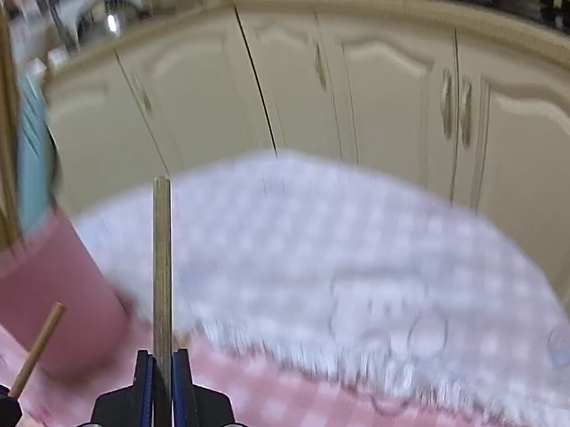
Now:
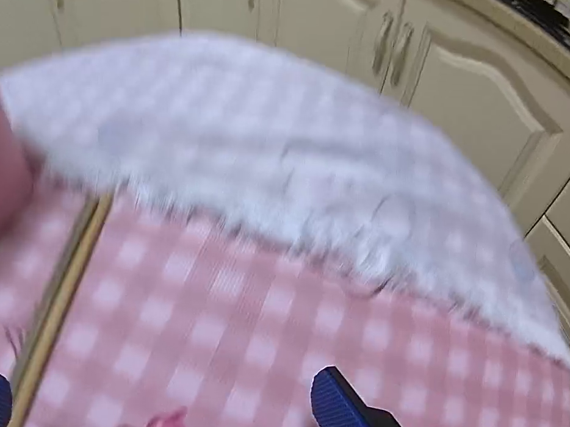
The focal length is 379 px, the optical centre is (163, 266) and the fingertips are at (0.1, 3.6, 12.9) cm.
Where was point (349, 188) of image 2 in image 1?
[388, 311]
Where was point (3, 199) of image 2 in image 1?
[102, 338]
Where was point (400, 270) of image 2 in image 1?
[424, 388]
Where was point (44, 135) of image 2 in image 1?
[134, 279]
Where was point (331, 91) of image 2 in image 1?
[382, 203]
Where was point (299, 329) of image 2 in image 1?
out of view
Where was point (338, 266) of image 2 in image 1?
[367, 391]
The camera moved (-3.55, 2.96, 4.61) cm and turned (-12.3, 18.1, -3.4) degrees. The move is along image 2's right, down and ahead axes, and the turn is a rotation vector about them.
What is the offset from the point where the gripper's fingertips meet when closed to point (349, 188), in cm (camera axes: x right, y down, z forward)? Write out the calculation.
Same point in image 1: (388, 311)
Lens distortion: too large to triangulate
Depth by eye: about 18.8 cm
Right of the camera: about 10.3 cm
Down from the camera: about -4.3 cm
From the fingertips = (right, down, depth) - fingertips = (10.3, -4.3, 18.8) - (0.1, 3.6, 12.9) = (10.2, -7.9, 5.9) cm
Between the fingers? no
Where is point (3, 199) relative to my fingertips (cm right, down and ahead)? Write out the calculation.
Same point in image 1: (102, 338)
Lens distortion: too large to triangulate
Depth by eye: about 18.9 cm
Right of the camera: about -8.6 cm
Down from the camera: about -3.6 cm
From the fingertips = (right, down, depth) - fingertips = (-8.6, -3.6, 18.9) - (0.1, 3.6, 12.9) = (-8.7, -7.2, 6.0) cm
Between the fingers? no
